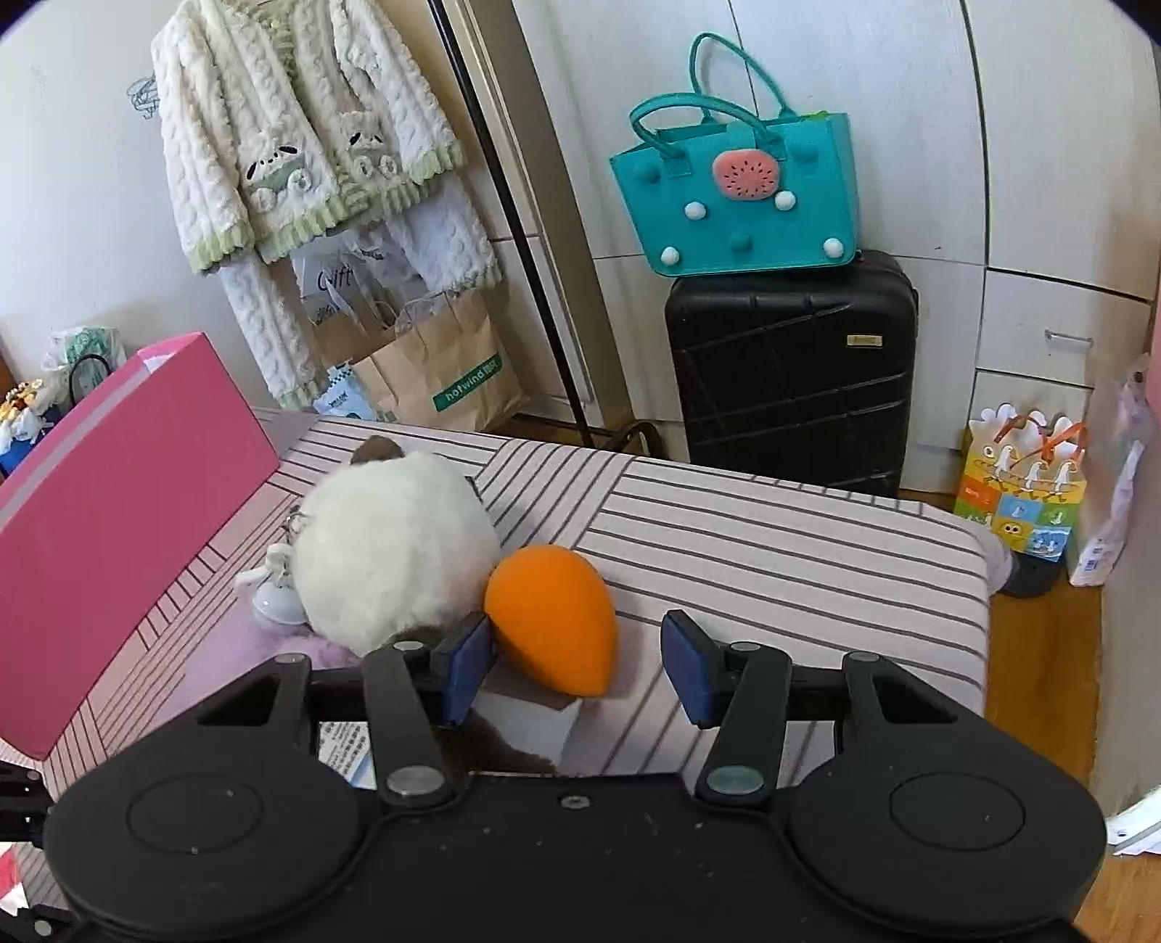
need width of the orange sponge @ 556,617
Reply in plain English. To grasp the orange sponge @ 556,617, the gripper must open about 3.3 centimetres.
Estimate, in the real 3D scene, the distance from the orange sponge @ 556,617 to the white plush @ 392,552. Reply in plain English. Going straight from the orange sponge @ 556,617 to the white plush @ 392,552 covers 5.0 centimetres.
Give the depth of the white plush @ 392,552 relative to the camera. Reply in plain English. By my estimate, the white plush @ 392,552 is 14.7 centimetres from the camera.
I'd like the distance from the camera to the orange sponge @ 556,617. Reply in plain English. The orange sponge @ 556,617 has a depth from the camera of 13.6 centimetres.
